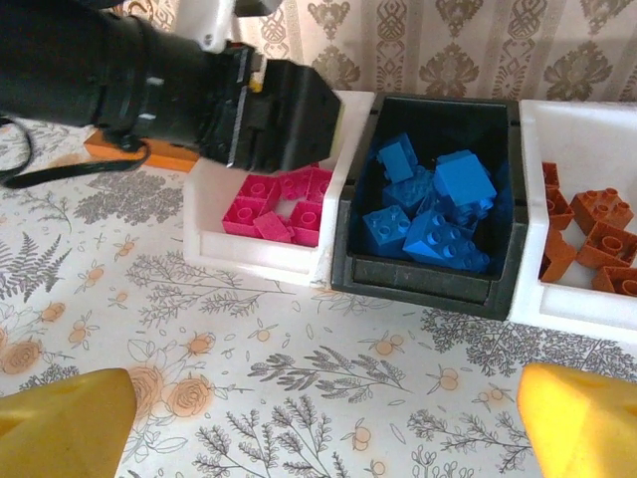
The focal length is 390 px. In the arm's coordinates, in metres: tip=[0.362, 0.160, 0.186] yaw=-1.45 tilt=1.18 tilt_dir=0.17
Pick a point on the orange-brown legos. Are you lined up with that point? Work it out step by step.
Orange-brown legos: at (597, 213)
Where the gripper would land if lowered straight down: below the picture
Gap right in the picture ~ 0.205 m
Gap up in the picture ~ 0.183 m
Picture right, in the arm's axes = (cos(yaw), sin(yaw)) = (cos(-1.45), sin(-1.45)) = (0.121, -0.993)
Picture up, in the arm's axes = (-sin(yaw), cos(yaw)) = (0.993, 0.121)
Move = gap right * picture right + gap up * picture up = 0.205 * (0.121, -0.993) + 0.183 * (0.993, 0.121) = (0.207, -0.181) m
New position = tip + move = (0.362, 0.160) + (0.207, -0.181) = (0.569, -0.021) m
Length of the move = sqrt(0.207**2 + (-0.181)**2) = 0.275 m
Lined up (within 0.02 m)? 0.275 >= 0.02, so no
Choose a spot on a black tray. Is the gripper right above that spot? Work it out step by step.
Black tray: at (428, 289)
Where the gripper would land if lowered straight down: below the picture
Gap right in the picture ~ 0.059 m
Gap up in the picture ~ 0.117 m
Picture right, in the arm's axes = (cos(yaw), sin(yaw)) = (cos(-1.45), sin(-1.45)) = (0.121, -0.993)
Picture up, in the arm's axes = (-sin(yaw), cos(yaw)) = (0.993, 0.121)
Move = gap right * picture right + gap up * picture up = 0.059 * (0.121, -0.993) + 0.117 * (0.993, 0.121) = (0.123, -0.044) m
New position = tip + move = (0.362, 0.160) + (0.123, -0.044) = (0.485, 0.116) m
Length of the move = sqrt(0.123**2 + (-0.044)**2) = 0.131 m
Lined up (within 0.02 m)? 0.131 >= 0.02, so no
